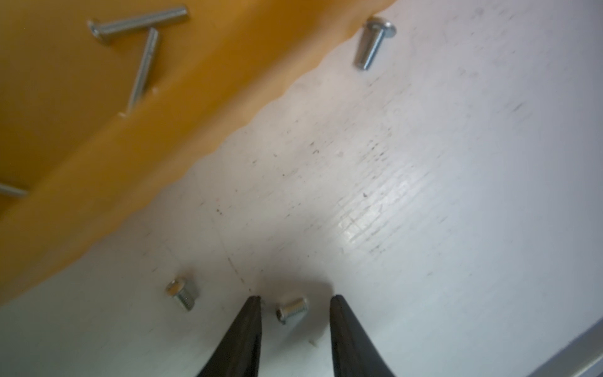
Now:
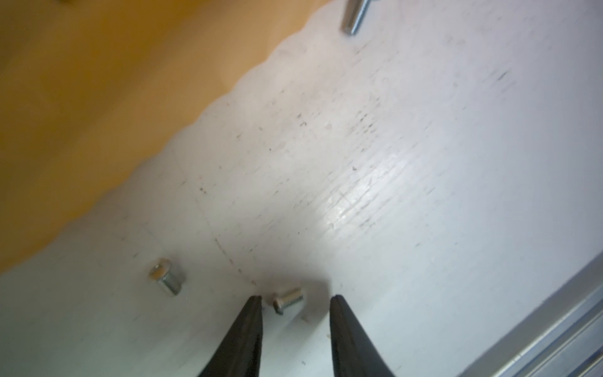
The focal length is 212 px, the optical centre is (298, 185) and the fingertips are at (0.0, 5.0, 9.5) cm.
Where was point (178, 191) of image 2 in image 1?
[196, 211]
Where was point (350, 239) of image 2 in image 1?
[360, 265]
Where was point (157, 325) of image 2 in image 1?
[170, 337]
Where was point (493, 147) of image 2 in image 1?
[507, 177]
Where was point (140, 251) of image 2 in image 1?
[159, 266]
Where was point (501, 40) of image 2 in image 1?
[514, 73]
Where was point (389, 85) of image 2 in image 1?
[401, 115]
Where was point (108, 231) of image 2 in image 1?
[132, 247]
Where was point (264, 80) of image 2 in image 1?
[280, 111]
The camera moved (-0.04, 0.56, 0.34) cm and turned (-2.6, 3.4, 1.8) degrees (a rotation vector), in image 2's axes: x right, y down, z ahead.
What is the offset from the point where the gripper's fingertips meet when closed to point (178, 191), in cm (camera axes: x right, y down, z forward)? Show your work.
Match in image 1: (196, 211)
Lens distortion: small
Without the rotation = (196, 211) rotated by (2.6, -3.4, -1.8) degrees = (181, 205)
Parallax in y = 205 - 191 = 14 px
Pixels from centre = 205 - 185 = 20 px
Depth = (focal length × move down - pixels from centre × move ahead) / parallax = (212 × 0.56 - 20 × 0.34) / 14 = (118.72 - 6.8) / 14 = 111.92 / 14 = 8.0 cm
Right of the camera = (x - centre x) × depth / focal length = (178 - 298) × 8.0 / 212 = -4.5 cm
Down from the camera = (y - centre y) × depth / focal length = (191 - 185) × 8.0 / 212 = 0.2 cm
Offset = (right, down, depth) - fingertips = (-4.5, 0.2, 8.0) - (0.0, 5.0, 9.5) = (-4.5, -4.8, -1.5) cm
Between the fingers? no
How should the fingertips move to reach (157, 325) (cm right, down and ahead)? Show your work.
Match in image 1: (170, 337)
Lens distortion: small
Without the rotation = (170, 337) rotated by (2.6, -3.4, -1.8) degrees = (161, 332)
Parallax in y = 332 - 325 = 7 px, too small to triangulate
Depth ≈ 9.1 cm
Right of the camera ≈ -6.1 cm
Down from the camera ≈ 5.7 cm
Offset = (right, down, depth) - fingertips = (-6.1, 5.7, 9.1) - (0.0, 5.0, 9.5) = (-6.1, 0.7, -0.4) cm
Between the fingers? no
